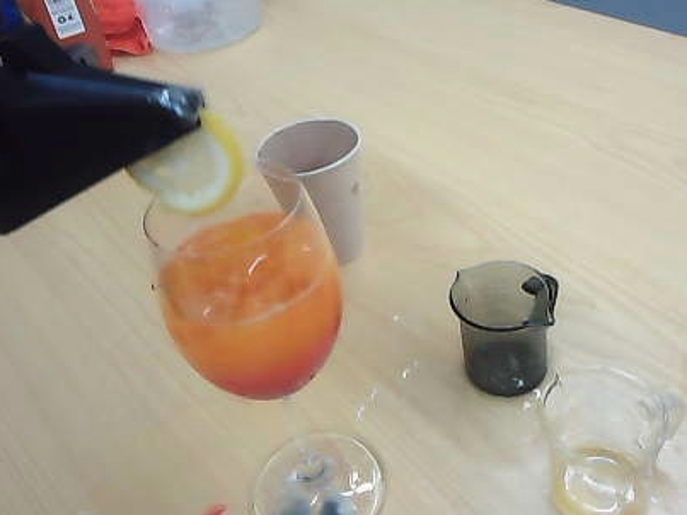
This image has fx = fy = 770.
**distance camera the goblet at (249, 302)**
31.1 centimetres

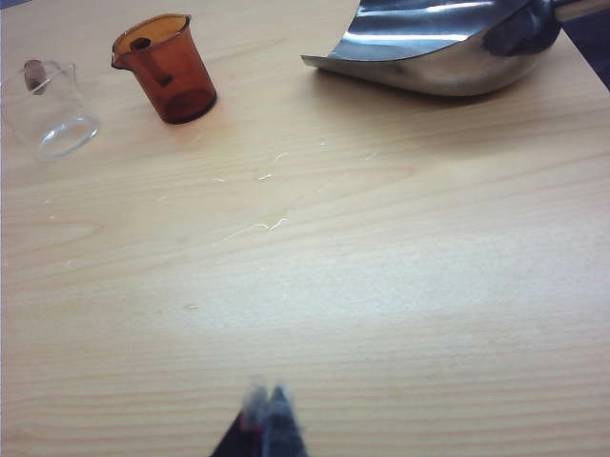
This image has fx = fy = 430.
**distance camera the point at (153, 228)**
27.0 centimetres

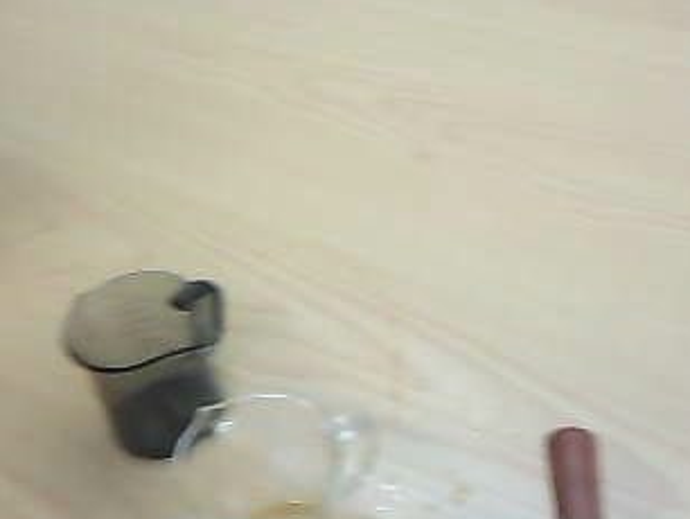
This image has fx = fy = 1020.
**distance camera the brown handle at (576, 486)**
36.1 centimetres

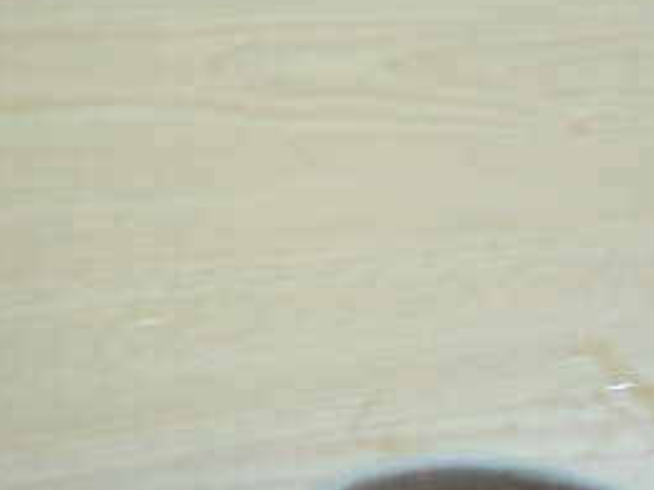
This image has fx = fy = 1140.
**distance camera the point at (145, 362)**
26.4 centimetres

